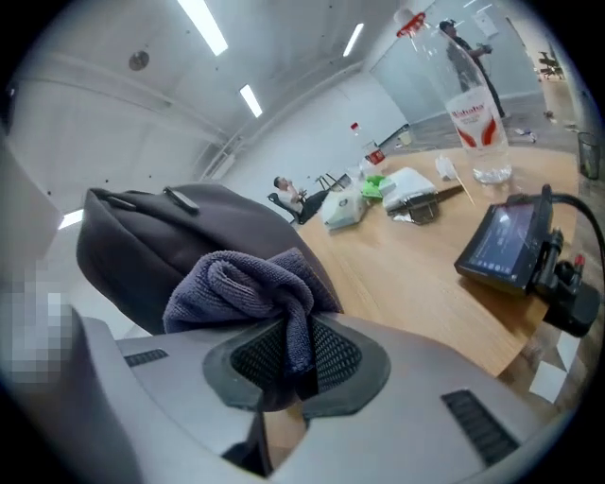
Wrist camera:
How much is the distance from the spot at <261, 286> to the spot at <369, 281>, in inches? Return JSON.
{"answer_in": 8.3}
What's the z-distance of the spot at <301, 183> from the camera, in inches? Return JSON.
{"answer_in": 172.9}
Please identify which of the spot at <221, 298> and the spot at <200, 149> is nearest the camera. Return JSON.
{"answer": "spot at <221, 298>"}
Ranking the spot at <261, 286> and the spot at <369, 281> by distance from the camera, which comes out farther? Return JSON.
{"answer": "spot at <369, 281>"}
At what distance from the camera does the spot at <236, 147> appear, in inches? Return JSON.
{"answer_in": 136.2}
What depth does the camera see the spot at <408, 235> at, in inches? Return JSON.
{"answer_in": 9.1}
Could you tell me how far apart the spot at <301, 183> and the spot at <408, 235> really are, in inches? Return JSON.
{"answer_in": 178.2}
